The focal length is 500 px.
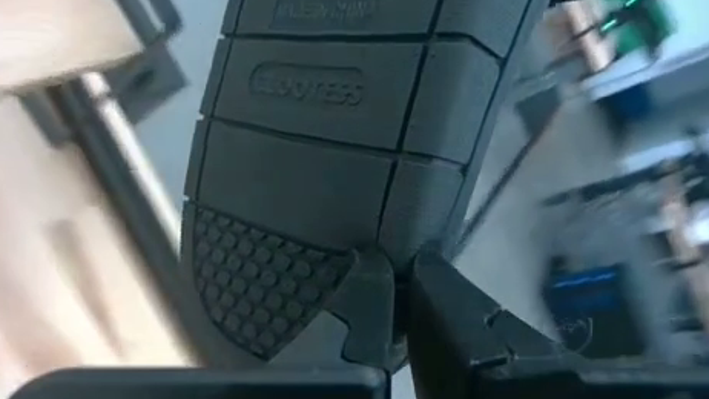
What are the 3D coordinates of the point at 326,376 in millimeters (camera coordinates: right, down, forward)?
(-2, 12, 36)

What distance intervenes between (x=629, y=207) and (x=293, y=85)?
3.734m

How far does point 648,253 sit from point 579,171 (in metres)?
0.819

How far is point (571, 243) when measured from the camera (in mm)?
3426

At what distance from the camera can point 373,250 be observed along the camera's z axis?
0.103m

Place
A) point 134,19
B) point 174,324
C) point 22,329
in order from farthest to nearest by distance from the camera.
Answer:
1. point 174,324
2. point 22,329
3. point 134,19

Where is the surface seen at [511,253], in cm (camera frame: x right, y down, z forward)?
(93.0, 32.0, 298.0)

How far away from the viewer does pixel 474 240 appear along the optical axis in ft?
8.777

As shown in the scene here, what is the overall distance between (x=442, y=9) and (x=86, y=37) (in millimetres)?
189

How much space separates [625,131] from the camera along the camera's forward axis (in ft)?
11.876

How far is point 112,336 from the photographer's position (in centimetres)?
33.9

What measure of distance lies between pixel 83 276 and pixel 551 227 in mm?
3627

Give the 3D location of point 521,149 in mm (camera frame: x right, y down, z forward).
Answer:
(1197, -362, 3595)

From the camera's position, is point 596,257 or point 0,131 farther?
point 596,257

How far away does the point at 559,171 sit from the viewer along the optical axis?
3.918 meters

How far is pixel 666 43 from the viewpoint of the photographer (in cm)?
299.4

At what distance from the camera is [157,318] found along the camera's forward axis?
36.5 centimetres

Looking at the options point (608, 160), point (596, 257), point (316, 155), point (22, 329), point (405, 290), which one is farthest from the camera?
point (608, 160)

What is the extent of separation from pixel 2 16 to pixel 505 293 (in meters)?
2.817

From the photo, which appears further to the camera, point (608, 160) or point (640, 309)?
point (608, 160)

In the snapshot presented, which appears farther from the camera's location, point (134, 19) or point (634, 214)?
point (634, 214)

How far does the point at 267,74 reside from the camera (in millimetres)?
126

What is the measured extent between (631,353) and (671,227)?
2.868 feet
